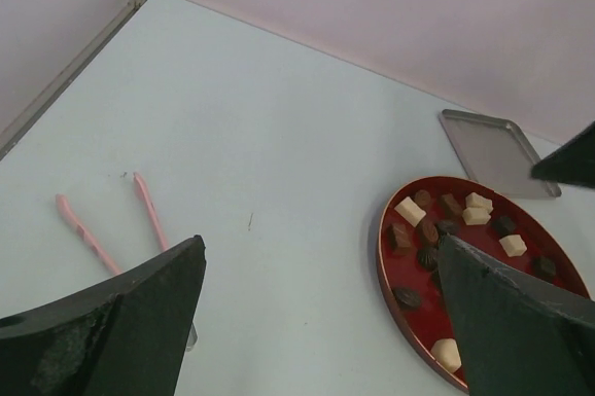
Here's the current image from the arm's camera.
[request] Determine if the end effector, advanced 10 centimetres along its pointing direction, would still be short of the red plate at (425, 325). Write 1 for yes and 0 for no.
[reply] 0
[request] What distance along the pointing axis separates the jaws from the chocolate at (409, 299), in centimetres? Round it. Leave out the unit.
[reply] 10
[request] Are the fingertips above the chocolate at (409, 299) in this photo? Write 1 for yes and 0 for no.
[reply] 1
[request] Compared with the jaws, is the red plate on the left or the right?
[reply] right
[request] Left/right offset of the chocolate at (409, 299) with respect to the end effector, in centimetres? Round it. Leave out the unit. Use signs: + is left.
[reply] -9
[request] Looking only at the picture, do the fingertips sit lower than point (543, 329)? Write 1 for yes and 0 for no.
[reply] 0
